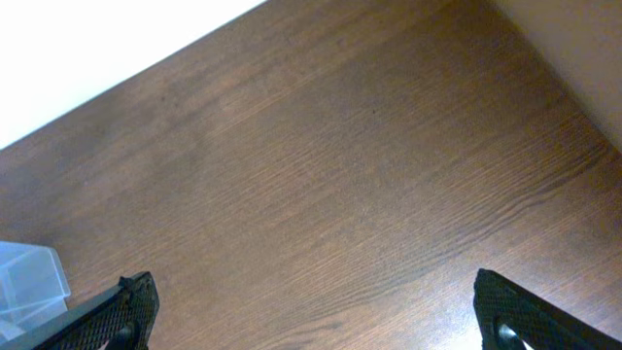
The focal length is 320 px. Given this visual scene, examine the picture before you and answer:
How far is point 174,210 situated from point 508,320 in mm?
390

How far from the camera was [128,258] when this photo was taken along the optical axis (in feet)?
1.283

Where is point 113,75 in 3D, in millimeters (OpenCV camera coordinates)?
(-268, -135, 430)

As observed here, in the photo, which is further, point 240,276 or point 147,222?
point 147,222

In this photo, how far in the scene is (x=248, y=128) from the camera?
41.3 cm

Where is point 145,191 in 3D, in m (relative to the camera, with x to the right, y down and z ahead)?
(-0.212, 0.022, 0.409)

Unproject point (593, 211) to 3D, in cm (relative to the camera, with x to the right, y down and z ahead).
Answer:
(31.6, 4.2, 34.6)

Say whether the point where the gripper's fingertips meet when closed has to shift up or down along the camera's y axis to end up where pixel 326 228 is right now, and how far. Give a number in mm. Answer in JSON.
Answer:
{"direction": "down", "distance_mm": 30}

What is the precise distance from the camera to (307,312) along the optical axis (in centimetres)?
35.4

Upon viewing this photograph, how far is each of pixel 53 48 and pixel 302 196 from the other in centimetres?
33.2

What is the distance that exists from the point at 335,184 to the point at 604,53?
31.6 centimetres

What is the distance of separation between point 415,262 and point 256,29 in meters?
0.374

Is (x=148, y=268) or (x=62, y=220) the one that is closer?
(x=148, y=268)

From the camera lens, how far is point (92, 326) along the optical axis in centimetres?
7.2

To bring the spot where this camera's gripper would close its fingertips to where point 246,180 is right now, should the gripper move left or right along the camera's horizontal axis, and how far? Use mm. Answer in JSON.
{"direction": "left", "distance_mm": 78}

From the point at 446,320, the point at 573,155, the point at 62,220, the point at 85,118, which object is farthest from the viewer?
the point at 85,118

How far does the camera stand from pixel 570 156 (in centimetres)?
36.2

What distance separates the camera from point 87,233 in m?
0.404

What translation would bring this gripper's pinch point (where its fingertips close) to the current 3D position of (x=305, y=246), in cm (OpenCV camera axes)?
(-0.3, 5.1, 27.6)

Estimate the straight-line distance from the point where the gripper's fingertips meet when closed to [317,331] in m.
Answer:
0.290

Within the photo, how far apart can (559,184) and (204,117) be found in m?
0.440

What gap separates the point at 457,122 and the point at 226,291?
0.343m

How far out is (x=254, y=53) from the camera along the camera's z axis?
1.435 ft

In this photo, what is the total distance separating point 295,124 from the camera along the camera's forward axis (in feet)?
1.335

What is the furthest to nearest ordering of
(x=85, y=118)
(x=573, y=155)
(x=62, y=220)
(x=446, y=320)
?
(x=85, y=118), (x=62, y=220), (x=573, y=155), (x=446, y=320)

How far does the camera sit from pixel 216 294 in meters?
0.370

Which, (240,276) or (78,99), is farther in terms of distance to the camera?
(78,99)
